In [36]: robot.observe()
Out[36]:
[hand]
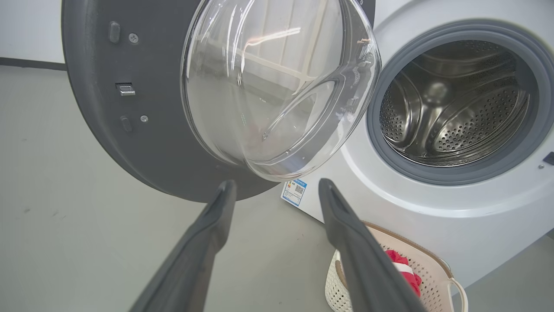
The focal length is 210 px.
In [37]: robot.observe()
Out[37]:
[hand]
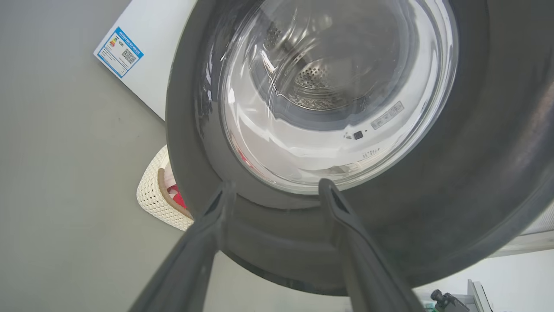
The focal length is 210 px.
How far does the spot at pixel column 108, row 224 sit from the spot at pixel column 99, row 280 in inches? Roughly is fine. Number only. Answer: 4
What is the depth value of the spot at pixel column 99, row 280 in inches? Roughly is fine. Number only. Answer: 15
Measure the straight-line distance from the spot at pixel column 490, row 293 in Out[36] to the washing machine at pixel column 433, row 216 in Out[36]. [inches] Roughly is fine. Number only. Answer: 16
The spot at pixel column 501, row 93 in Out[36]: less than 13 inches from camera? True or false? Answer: false
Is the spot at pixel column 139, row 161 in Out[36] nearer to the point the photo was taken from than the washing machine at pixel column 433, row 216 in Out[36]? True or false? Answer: true
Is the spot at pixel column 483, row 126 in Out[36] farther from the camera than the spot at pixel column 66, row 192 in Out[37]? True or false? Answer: true
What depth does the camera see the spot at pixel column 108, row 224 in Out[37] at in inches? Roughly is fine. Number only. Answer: 17
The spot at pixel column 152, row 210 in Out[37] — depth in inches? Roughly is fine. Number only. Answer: 18
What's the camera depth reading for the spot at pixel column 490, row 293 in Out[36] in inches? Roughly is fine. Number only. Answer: 24
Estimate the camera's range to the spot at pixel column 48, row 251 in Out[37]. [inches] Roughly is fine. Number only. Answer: 13
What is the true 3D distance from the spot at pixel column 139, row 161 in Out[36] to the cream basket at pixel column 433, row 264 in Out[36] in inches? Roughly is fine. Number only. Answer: 27
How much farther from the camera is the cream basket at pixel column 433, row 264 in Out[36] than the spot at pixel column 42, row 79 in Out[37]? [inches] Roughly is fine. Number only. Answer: 4
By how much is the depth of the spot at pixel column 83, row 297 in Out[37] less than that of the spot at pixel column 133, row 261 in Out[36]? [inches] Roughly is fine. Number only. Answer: 6
